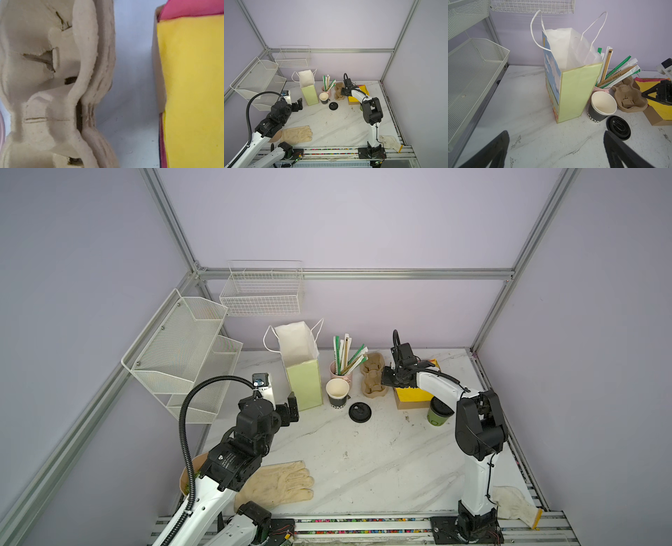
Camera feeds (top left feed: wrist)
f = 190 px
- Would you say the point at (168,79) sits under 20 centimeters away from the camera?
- Yes
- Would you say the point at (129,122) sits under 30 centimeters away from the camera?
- Yes
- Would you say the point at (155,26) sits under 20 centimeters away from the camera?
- Yes
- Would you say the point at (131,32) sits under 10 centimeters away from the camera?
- No
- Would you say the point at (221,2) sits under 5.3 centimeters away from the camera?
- No
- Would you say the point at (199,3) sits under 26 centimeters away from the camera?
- Yes
